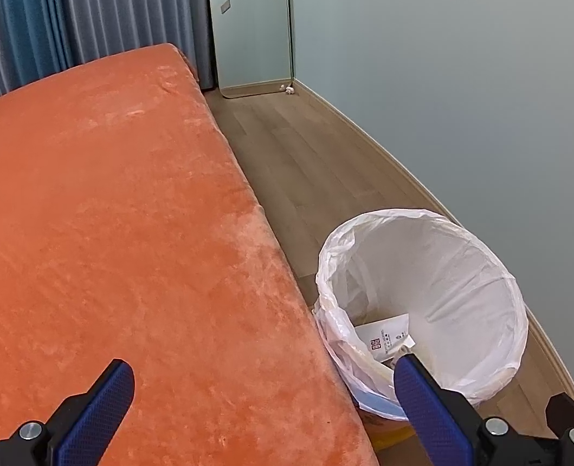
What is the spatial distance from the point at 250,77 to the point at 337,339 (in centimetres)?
206.9

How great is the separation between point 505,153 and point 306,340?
2.966 ft

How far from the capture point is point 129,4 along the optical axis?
4.528ft

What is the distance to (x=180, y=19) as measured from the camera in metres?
1.57

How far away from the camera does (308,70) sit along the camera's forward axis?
1.85 meters

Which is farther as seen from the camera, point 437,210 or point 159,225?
point 437,210

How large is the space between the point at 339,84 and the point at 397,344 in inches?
57.58

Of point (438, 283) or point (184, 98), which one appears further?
point (184, 98)

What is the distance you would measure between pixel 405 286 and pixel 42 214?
586 mm

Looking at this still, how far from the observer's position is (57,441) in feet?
0.17

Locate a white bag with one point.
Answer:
(466, 285)

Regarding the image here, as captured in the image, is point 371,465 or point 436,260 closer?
point 371,465

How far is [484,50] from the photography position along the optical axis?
77.0 cm

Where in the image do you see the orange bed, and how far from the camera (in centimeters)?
(55, 258), 37.1 centimeters

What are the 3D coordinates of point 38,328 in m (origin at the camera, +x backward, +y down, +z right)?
(-0.296, 0.105, -0.287)

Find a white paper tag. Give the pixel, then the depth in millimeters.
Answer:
(385, 336), 483 millimeters

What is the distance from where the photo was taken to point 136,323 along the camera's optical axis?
31.3 centimetres

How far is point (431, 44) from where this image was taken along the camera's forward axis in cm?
96.1

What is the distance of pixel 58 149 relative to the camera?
58.3 cm

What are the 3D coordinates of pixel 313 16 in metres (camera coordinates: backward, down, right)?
(-1.593, -1.226, 0.168)
